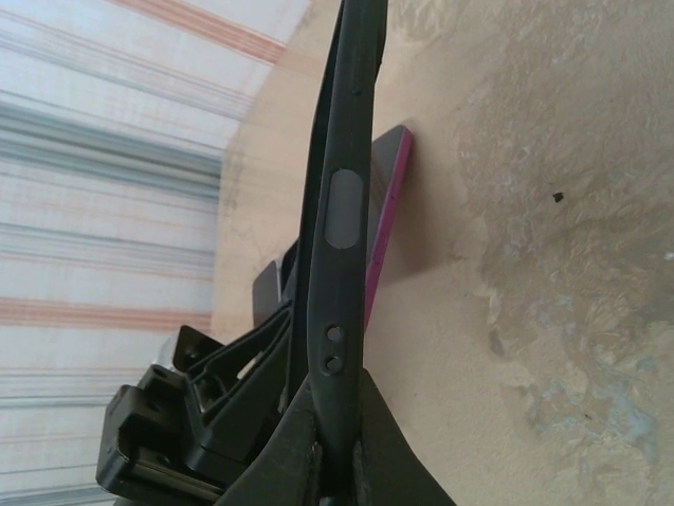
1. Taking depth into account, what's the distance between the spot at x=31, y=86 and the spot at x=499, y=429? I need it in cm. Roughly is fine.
66 centimeters
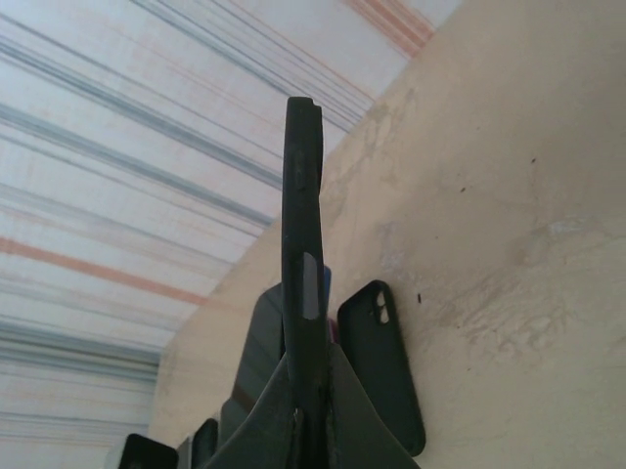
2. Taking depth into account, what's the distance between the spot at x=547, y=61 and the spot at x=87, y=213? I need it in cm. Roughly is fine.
62 centimeters
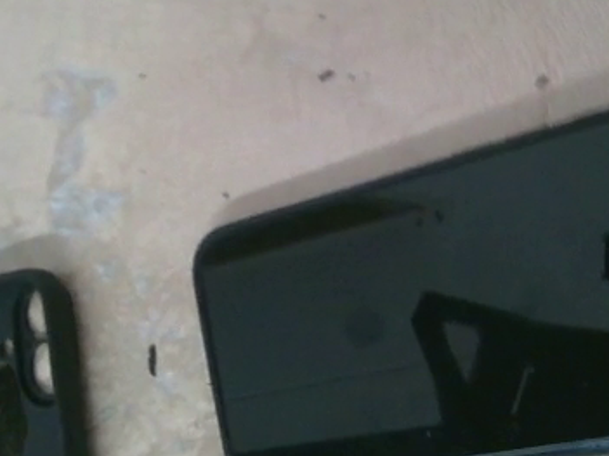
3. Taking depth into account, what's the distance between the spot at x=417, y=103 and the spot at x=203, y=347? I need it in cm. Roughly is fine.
10 centimeters
